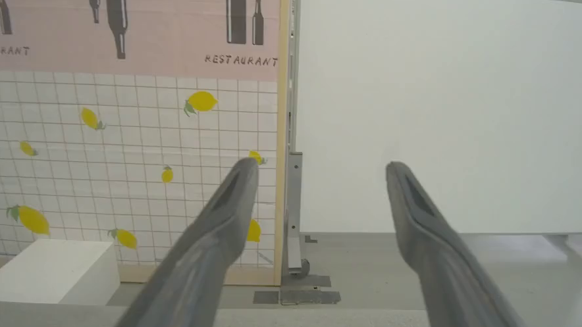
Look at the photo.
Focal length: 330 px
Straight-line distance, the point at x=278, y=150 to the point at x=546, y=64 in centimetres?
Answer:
87.2
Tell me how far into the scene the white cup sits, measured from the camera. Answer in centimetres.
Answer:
White cup not found.
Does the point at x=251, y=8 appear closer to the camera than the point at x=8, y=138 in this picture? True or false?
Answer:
True.
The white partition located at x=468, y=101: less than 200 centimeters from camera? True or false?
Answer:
True.
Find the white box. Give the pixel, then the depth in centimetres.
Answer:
x=47, y=272, 84.6 centimeters
